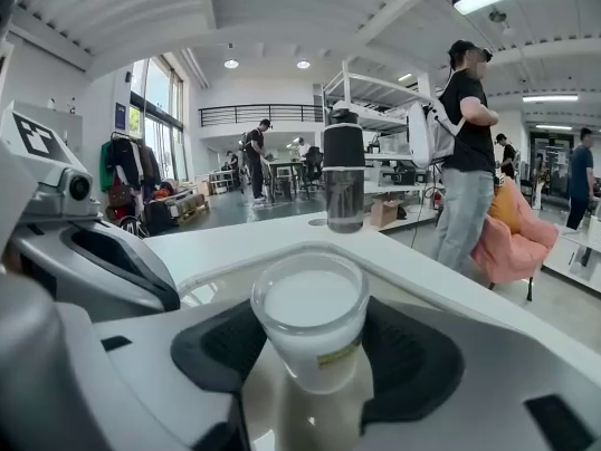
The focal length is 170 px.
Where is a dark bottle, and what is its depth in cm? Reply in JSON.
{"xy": [343, 182], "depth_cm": 33.1}
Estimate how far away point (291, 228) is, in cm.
41.8
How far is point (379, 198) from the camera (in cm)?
193.6
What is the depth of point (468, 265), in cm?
100.4
